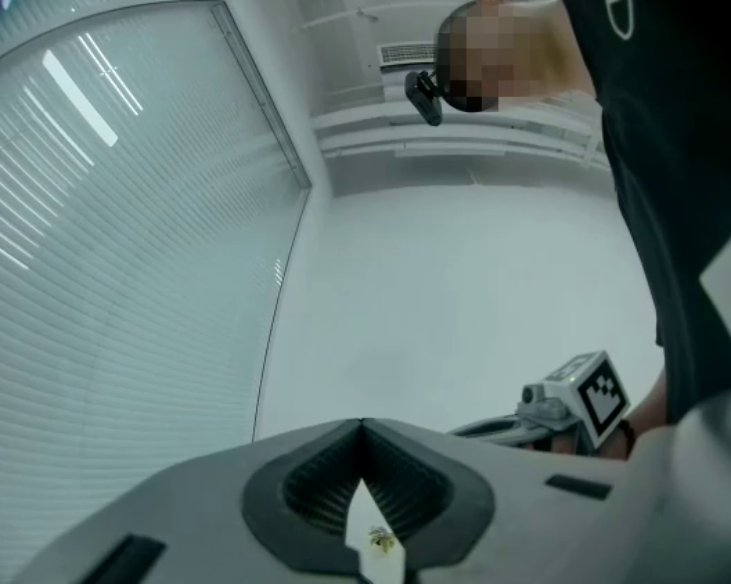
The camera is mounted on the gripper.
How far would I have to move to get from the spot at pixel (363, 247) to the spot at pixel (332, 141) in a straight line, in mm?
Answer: Estimated: 873 millimetres.
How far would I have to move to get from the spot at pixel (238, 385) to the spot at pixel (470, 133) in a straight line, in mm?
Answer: Estimated: 1976 millimetres.
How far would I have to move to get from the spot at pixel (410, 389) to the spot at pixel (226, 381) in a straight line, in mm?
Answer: Estimated: 719 millimetres.
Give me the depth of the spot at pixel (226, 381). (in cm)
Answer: 54.0 centimetres.
